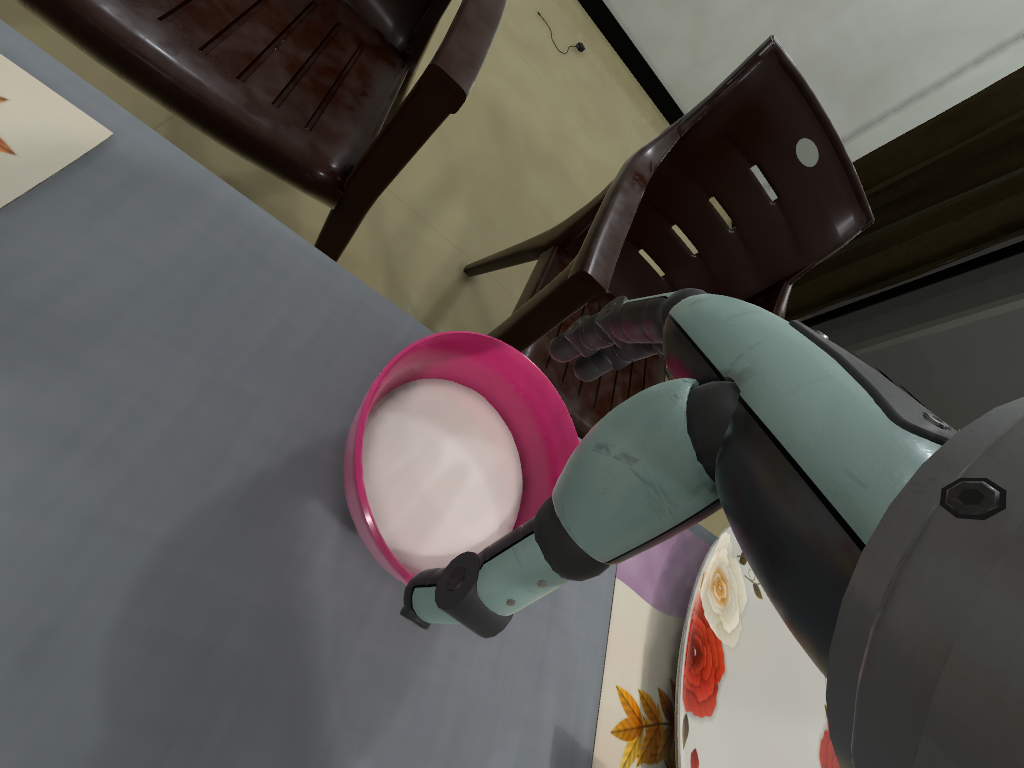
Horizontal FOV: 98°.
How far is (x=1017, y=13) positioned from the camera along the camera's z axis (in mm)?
2172

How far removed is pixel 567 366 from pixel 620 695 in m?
0.632

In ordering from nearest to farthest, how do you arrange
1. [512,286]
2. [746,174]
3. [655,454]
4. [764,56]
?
[655,454] → [764,56] → [746,174] → [512,286]

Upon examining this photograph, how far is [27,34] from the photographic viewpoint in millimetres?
791

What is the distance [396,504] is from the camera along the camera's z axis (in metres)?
0.168

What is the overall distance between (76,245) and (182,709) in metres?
0.154

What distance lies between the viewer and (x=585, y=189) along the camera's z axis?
193.5cm

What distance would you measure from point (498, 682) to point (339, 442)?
129 mm

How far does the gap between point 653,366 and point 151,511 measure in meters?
1.002

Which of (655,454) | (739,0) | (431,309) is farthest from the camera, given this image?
(739,0)

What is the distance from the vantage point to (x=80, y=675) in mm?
122

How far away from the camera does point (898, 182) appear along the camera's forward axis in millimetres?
2144

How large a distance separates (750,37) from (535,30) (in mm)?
1333

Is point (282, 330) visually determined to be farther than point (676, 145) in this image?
No

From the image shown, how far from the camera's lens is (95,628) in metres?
0.126

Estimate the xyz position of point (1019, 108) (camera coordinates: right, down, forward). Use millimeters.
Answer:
(2178, -1182, 1896)

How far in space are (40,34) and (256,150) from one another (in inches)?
25.45

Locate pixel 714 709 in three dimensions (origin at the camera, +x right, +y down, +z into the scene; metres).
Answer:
(0.128, 0.206, 0.279)

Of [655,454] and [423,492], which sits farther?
[423,492]

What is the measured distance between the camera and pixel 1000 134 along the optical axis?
6.220ft

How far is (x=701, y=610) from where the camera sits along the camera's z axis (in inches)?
11.86

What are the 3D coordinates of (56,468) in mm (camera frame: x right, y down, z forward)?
(-135, 25, 131)

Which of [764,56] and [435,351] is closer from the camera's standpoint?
[435,351]
